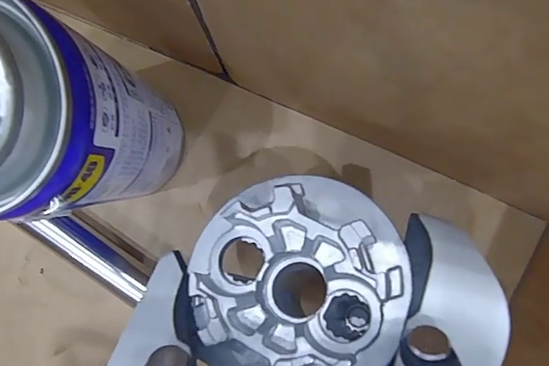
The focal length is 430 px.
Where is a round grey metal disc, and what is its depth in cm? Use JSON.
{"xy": [286, 342], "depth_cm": 10.2}
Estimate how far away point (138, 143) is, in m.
0.113
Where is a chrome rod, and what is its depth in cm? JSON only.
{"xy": [108, 258], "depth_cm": 16.5}
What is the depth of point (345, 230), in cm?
10.3
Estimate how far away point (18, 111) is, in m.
0.072
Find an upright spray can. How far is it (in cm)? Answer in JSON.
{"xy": [17, 117], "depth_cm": 7.2}
